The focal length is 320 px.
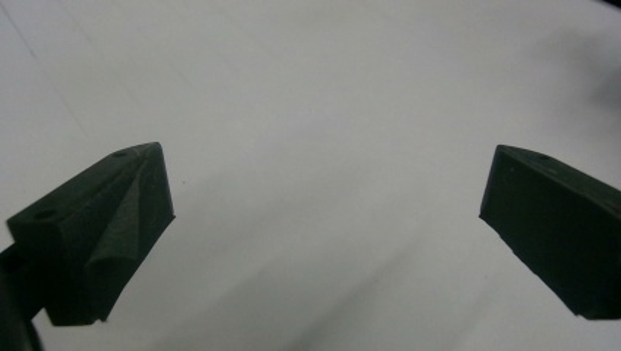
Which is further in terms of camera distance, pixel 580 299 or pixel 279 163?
pixel 279 163

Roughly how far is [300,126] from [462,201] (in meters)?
0.096

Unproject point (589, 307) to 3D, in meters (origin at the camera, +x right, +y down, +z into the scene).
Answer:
(0.057, 0.027, 0.064)

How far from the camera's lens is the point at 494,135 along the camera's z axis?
203 millimetres

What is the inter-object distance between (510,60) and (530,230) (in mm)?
247

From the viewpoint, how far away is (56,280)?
0.055 metres

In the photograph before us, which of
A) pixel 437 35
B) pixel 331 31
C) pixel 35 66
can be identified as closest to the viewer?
pixel 35 66

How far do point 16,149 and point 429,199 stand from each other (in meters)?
0.198

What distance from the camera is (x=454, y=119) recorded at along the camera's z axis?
0.678ft

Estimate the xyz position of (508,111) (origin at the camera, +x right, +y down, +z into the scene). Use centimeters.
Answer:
(13.8, -4.5, 22.0)

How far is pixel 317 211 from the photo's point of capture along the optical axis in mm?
149

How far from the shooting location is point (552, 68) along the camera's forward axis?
269 millimetres

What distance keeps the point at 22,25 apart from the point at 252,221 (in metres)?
0.200

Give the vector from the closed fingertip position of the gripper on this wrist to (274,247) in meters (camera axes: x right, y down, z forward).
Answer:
(-0.020, 0.035, 0.028)

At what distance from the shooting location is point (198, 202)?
0.142 metres

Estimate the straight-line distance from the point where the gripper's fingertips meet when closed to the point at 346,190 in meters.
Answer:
0.054

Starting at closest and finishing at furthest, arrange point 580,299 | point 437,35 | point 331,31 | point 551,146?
point 580,299
point 551,146
point 331,31
point 437,35

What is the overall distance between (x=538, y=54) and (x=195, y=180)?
1.009ft

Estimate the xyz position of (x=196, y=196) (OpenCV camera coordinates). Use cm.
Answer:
(-5.2, 0.9, 14.4)

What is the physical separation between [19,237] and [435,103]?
0.217 metres

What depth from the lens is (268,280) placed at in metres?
0.127

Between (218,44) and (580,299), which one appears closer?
(580,299)

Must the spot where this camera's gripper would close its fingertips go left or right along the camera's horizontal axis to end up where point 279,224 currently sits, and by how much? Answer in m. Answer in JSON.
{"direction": "left", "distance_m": 0.019}

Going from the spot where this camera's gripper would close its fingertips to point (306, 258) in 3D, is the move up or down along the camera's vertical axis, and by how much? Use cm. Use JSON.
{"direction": "down", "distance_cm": 4.0}

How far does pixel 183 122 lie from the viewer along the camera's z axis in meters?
0.170

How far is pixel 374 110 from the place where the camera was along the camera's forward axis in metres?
0.199

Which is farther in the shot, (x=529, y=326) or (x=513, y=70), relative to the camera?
(x=513, y=70)
